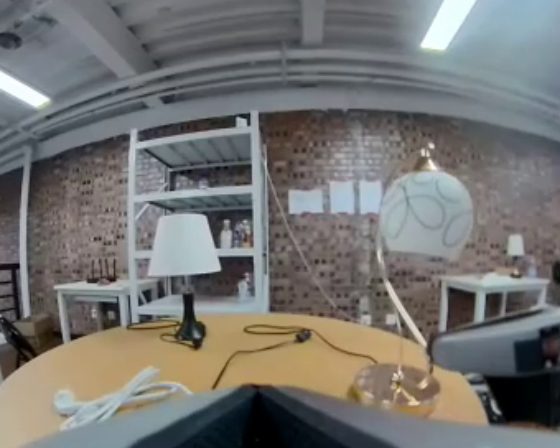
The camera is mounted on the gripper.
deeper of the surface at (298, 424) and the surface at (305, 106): the surface at (305, 106)
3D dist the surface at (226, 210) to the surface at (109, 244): 1.20 metres
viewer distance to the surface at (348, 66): 1.84 metres
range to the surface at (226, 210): 2.04 metres
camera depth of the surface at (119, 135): 2.15 metres
